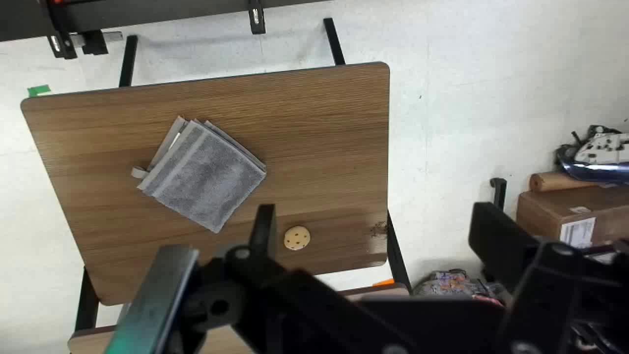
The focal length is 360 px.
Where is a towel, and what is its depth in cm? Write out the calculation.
Pixel: (204, 174)
Edges: (162, 143), (238, 207)
Apparent span = sqrt((238 - 162)**2 + (207 - 143)**2) = 99 px
True span ~ 17.9 cm
Distance = focal length * true span / apparent span = 360 * 17.9 / 99 = 65.1 cm
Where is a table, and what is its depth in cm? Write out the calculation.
Pixel: (320, 108)
Edges: (58, 202), (387, 168)
Apparent span = sqrt((387 - 58)**2 + (202 - 168)**2) = 331 px
True span ~ 61.9 cm
Distance = focal length * true span / apparent span = 360 * 61.9 / 331 = 67.3 cm
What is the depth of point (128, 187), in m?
0.665
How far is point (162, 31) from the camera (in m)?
1.149
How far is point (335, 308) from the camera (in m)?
0.085
